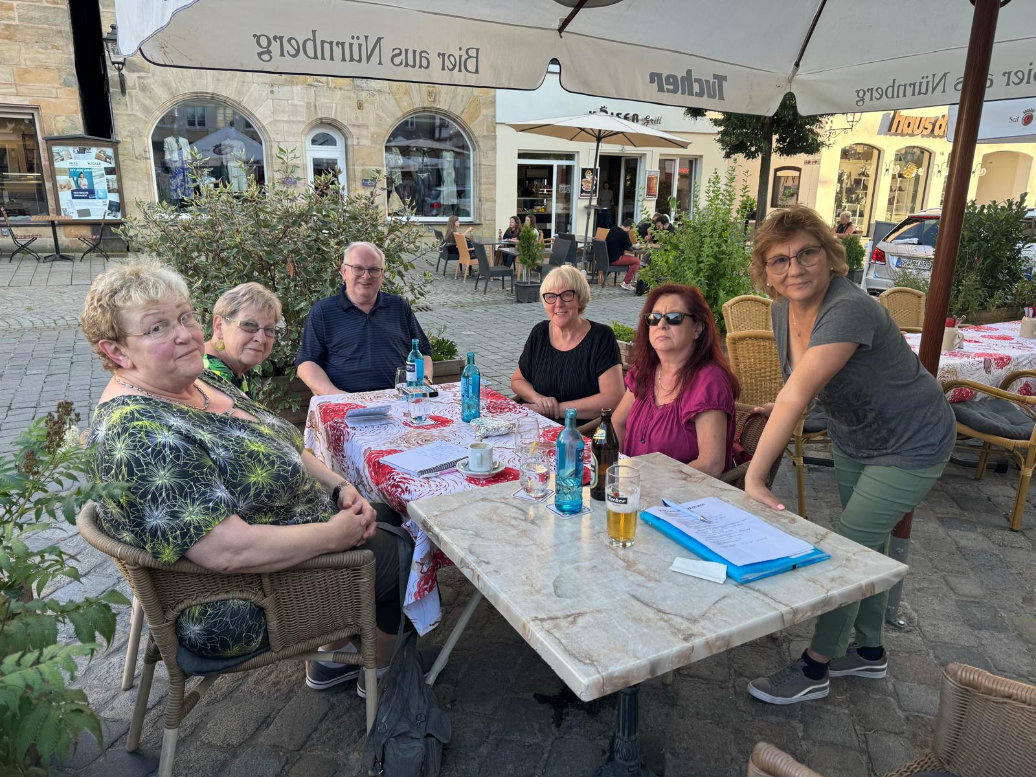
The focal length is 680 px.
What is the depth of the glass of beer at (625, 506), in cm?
177.0
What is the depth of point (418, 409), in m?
3.027
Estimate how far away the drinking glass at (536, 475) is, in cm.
211.7
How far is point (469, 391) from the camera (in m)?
2.994
